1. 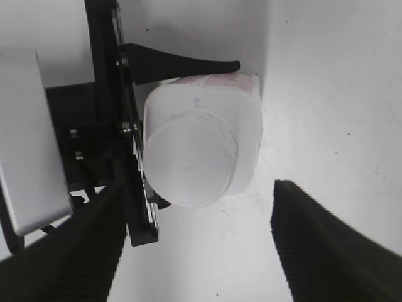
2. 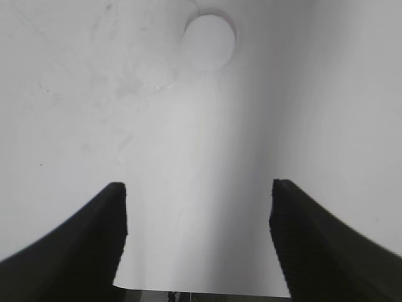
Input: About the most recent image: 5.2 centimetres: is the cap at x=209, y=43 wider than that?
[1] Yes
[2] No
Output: 2
